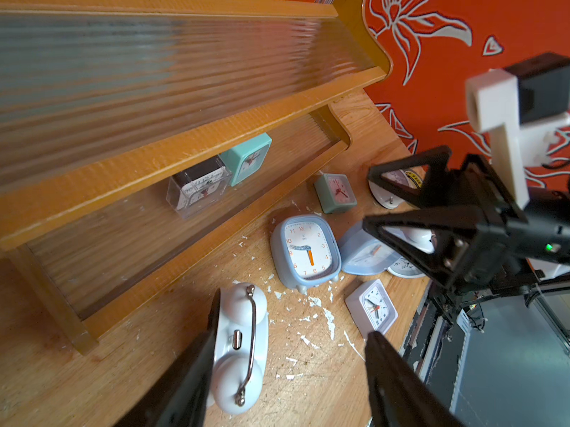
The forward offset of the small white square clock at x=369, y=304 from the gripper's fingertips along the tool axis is 0.19 m.
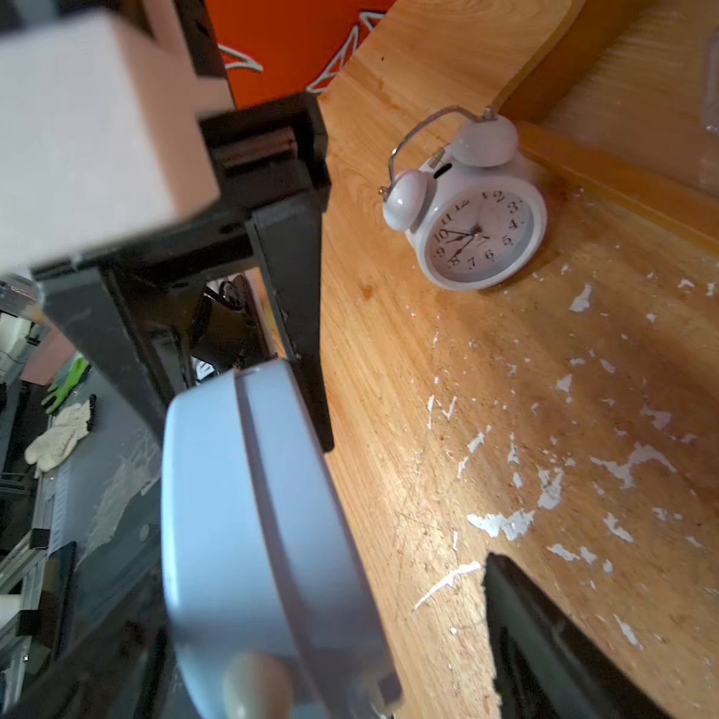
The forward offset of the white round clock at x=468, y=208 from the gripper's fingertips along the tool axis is 0.19 m.
